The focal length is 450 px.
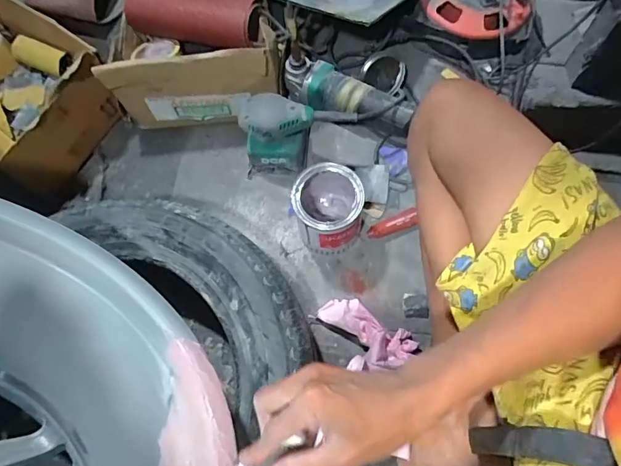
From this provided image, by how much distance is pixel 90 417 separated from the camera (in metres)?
0.537

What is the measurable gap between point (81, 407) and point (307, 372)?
342mm

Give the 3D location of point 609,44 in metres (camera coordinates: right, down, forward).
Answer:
(0.430, -0.272, 0.642)

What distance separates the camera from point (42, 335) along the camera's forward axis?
539mm

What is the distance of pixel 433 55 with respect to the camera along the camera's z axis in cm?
85.5

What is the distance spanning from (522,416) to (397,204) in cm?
45.0

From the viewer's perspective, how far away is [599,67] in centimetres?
67.8

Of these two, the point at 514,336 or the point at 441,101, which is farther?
the point at 441,101

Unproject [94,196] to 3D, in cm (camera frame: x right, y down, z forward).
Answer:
(-38.8, -6.6, 80.2)

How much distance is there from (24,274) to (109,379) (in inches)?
6.20

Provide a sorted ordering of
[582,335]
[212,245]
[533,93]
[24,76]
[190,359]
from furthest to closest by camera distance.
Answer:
[24,76] > [533,93] > [212,245] > [190,359] > [582,335]

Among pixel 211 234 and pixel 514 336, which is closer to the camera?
pixel 514 336

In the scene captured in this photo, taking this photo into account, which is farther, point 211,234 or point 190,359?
point 211,234

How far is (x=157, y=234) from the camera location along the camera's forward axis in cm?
62.6

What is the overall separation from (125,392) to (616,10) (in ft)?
2.593

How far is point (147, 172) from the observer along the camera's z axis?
850 mm

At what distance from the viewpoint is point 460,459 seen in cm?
50.4

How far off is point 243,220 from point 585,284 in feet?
1.821

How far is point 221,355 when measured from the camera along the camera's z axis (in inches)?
27.27

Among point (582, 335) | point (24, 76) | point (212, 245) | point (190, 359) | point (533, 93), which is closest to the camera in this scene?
point (582, 335)

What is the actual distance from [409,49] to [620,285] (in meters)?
0.672

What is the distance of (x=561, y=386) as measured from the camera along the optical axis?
1.204 ft

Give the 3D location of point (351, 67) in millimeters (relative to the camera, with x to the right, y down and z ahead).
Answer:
(80, -321, 865)
